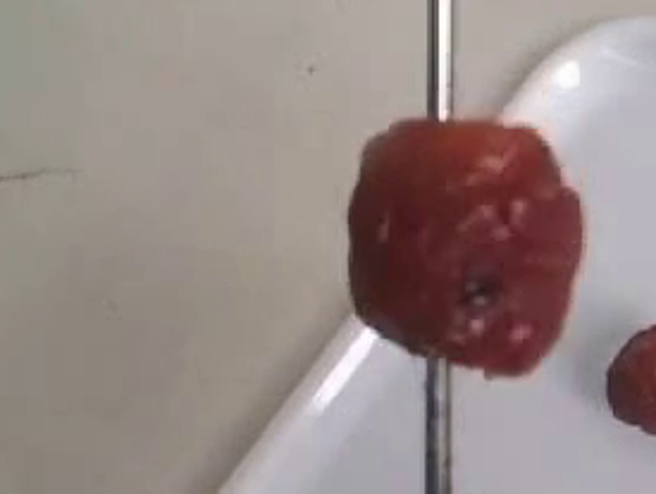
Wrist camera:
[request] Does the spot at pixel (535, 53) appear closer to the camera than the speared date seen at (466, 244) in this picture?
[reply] No
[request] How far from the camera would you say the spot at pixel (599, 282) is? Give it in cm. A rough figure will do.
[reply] 28
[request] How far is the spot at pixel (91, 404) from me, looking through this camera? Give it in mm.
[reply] 366
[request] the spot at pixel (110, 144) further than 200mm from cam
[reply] Yes
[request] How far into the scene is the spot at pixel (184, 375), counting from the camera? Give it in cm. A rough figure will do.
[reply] 35
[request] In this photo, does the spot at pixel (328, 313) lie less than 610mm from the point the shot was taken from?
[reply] Yes
